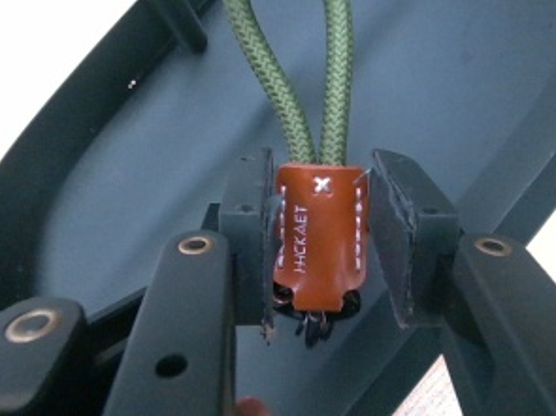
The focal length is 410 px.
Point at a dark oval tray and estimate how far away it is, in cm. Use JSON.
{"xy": [513, 53], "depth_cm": 16.6}
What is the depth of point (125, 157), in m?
0.172
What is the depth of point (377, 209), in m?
0.097
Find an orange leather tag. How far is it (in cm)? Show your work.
Location: (319, 270)
Endpoints: (318, 309), (323, 166)
Size in pixels = sqrt((323 - 318)**2 + (309 - 166)**2) = 143 px
Real size ~ 3.2 cm
Depth = focal length * real size / size in pixels = 410 * 3.2 / 143 = 9.2 cm
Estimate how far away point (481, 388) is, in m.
0.066
